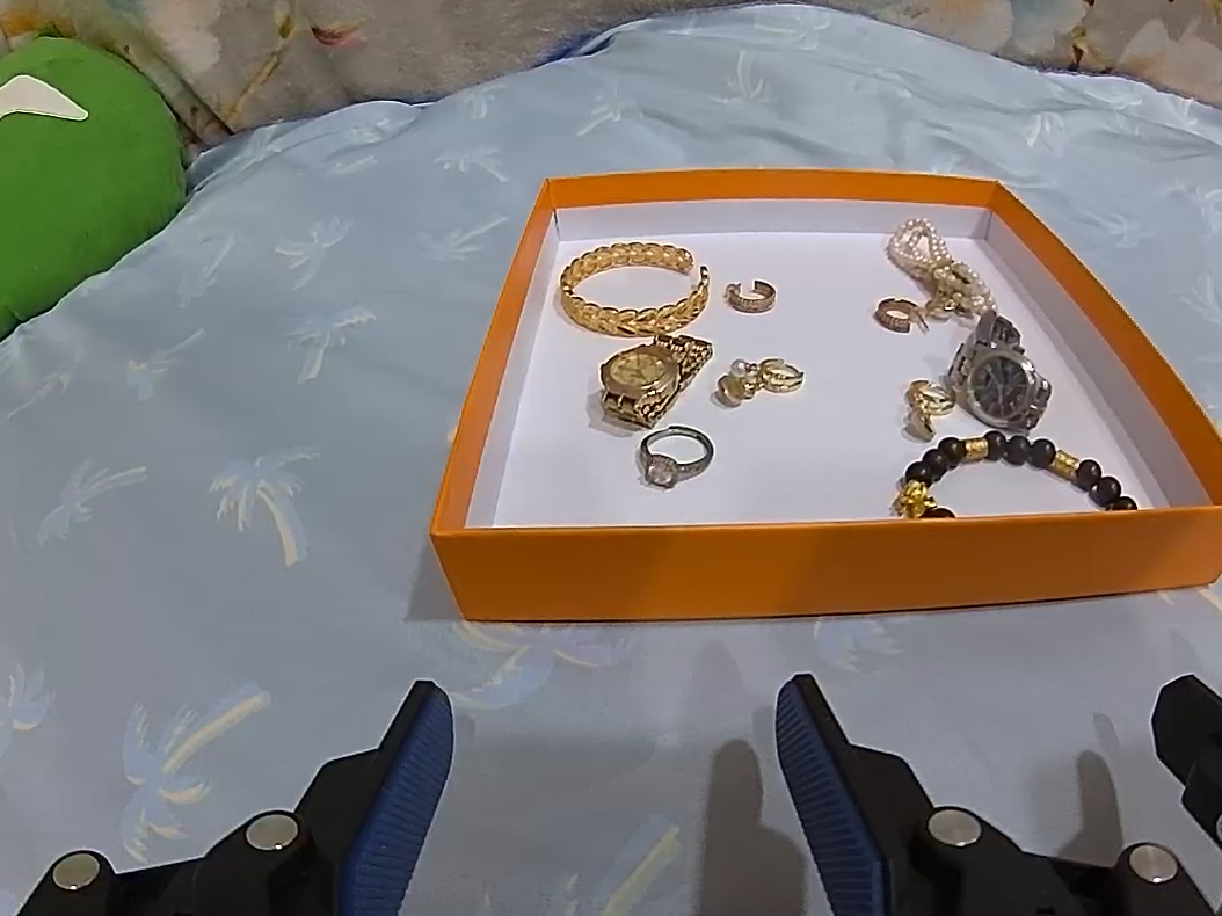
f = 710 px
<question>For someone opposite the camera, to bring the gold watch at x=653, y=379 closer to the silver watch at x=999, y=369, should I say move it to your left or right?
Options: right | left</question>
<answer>left</answer>
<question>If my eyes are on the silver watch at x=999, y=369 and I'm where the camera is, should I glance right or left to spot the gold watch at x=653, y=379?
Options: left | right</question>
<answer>left</answer>
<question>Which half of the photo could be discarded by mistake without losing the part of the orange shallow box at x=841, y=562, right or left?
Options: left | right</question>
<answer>left</answer>
